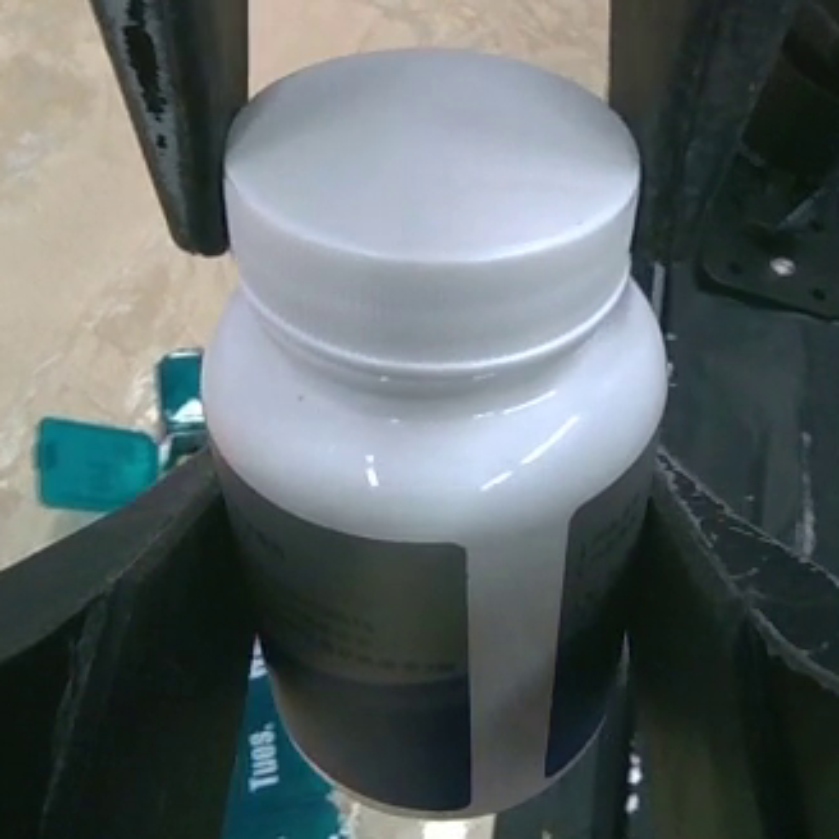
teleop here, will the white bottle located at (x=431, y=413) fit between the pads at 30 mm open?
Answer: no
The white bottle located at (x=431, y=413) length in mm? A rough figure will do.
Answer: 91 mm
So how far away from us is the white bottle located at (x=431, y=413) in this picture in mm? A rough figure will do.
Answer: 90 mm
